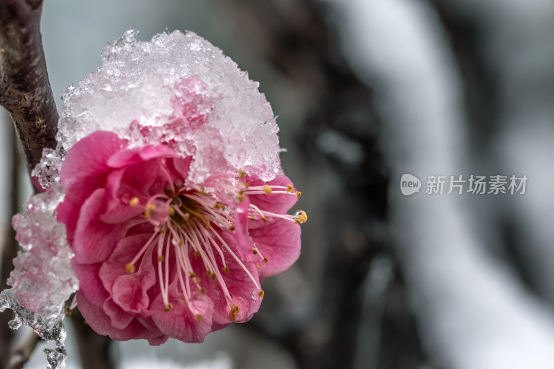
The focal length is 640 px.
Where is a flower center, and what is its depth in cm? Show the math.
Location: (203, 236)
Endpoints: (127, 272), (291, 185)
Apparent size = √((291 − 127)² + (272 − 185)²) = 186 px
True size ≈ 2.1 cm
Distance = focal length × true size / apparent size = 640 × 2.1 / 186 = 7.2 cm
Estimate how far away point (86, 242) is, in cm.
6.3
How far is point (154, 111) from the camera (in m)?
0.064
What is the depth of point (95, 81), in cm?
6.8
